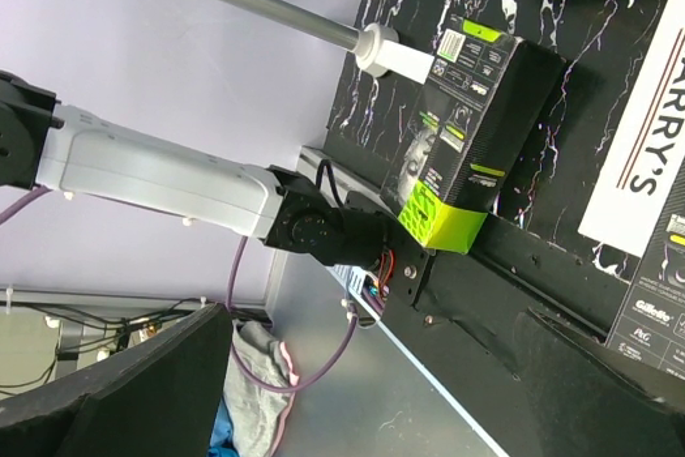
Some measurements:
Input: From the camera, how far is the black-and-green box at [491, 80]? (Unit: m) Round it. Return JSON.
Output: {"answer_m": 0.39}
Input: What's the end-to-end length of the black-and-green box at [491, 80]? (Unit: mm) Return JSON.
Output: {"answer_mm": 178}
